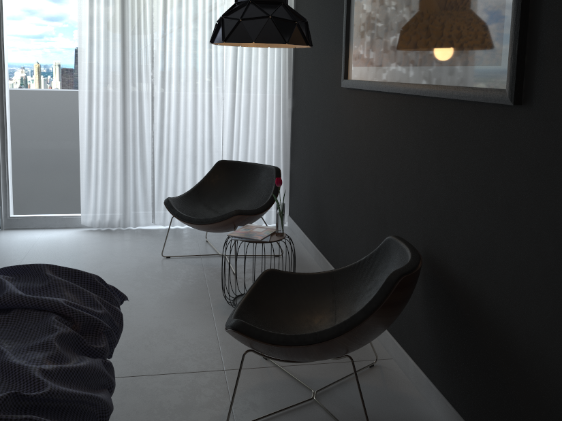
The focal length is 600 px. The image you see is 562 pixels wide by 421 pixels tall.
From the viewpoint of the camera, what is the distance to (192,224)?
428 cm

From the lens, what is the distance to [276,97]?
5.37 meters

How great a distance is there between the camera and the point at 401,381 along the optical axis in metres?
2.90

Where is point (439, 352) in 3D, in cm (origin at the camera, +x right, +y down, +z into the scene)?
(67, 60, 261)

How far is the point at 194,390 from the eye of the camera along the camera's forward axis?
2769mm

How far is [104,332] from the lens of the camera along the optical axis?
2173 millimetres

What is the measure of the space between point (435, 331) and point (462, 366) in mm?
246

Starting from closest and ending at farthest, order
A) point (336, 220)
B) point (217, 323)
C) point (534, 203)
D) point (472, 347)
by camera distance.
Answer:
point (534, 203)
point (472, 347)
point (217, 323)
point (336, 220)

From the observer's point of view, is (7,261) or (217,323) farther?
(7,261)

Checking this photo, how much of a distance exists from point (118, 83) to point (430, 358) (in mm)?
3608

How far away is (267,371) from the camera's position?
2957 mm

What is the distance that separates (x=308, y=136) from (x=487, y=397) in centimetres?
293

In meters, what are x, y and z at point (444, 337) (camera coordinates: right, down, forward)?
(0.68, 0.52, 2.56)

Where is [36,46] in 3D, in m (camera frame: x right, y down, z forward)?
(-2.07, -1.38, 4.99)

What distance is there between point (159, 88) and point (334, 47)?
72.3 inches

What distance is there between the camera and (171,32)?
504 centimetres

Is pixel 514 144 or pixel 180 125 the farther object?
pixel 180 125

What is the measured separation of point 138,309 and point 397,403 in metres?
1.66

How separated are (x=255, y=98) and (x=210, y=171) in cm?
87

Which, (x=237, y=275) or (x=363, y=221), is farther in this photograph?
(x=237, y=275)

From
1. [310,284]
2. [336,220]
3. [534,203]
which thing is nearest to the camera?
[534,203]

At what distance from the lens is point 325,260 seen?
4341 mm

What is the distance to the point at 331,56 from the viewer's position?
4.11m
